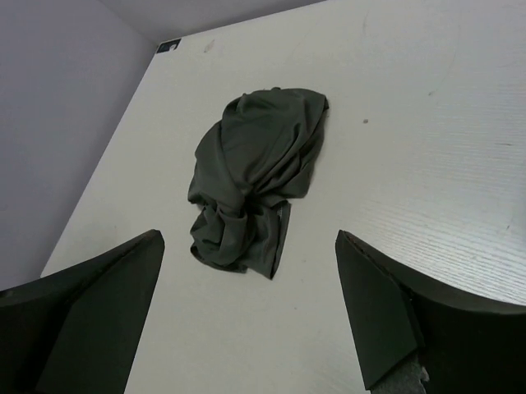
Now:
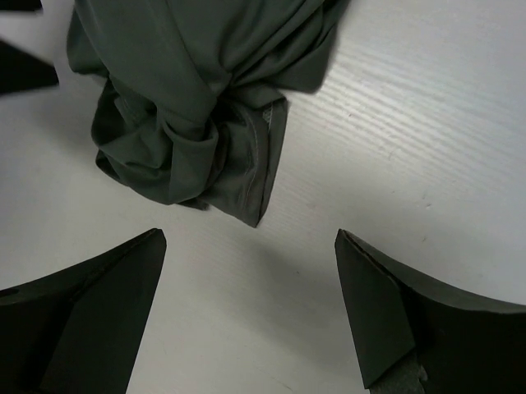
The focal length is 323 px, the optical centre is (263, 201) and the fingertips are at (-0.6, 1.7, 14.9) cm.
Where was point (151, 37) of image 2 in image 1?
[217, 172]
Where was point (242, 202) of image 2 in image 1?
[261, 258]
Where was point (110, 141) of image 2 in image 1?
[196, 229]
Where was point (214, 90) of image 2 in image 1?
[243, 193]
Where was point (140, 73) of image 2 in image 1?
[211, 187]
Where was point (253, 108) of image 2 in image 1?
[270, 207]
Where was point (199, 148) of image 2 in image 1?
[236, 221]
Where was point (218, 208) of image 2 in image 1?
[250, 267]
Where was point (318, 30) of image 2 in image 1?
[298, 164]
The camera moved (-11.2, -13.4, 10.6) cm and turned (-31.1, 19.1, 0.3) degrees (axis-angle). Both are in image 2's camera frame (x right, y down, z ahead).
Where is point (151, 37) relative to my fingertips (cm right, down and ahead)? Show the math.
In image 1: (217, 172)
Lens distortion: small
Without the rotation = (217, 172) rotated by (31.1, -19.1, -0.3) degrees = (64, -57)
Parallax in y = -57 - 37 = -94 px
Pixels from centre = -57 - 201 = -258 px
Depth = (focal length · move down - pixels from centre · move ahead) / parallax = (323 · (-13.4) - (-258) · 10.6) / (-94) = (-4328.2 - (-2734.8)) / (-94) = -1593.4 / (-94) = 17.0 cm
Right of the camera ≈ -6.0 cm
Down from the camera ≈ -8.8 cm
From the fingertips = (right, down, depth) - fingertips = (-6.0, -8.8, 17.0) - (-0.6, 1.7, 14.9) = (-5.4, -10.5, 2.1) cm
Is that point where the fingertips would close? no
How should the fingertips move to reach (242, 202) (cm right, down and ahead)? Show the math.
In image 1: (261, 258)
Lens distortion: small
Without the rotation = (261, 258) rotated by (31.1, -19.1, -0.3) degrees = (142, 73)
Parallax in y = 73 - 202 = -129 px
Pixels from centre = 73 - 201 = -128 px
Depth = (focal length · move down - pixels from centre · move ahead) / parallax = (323 · (-13.4) - (-128) · 10.6) / (-129) = (-4328.2 - (-1356.8)) / (-129) = -2971.4 / (-129) = 23.0 cm
Right of the camera = (x - centre x) · depth / focal length = (242 - 263) · 23.0 / 323 = -1.5 cm
Down from the camera = (y - centre y) · depth / focal length = (202 - 201) · 23.0 / 323 = 0.1 cm
From the fingertips = (right, down, depth) - fingertips = (-1.5, 0.1, 23.0) - (-0.6, 1.7, 14.9) = (-0.9, -1.6, 8.1) cm
Is that point where the fingertips would close? no
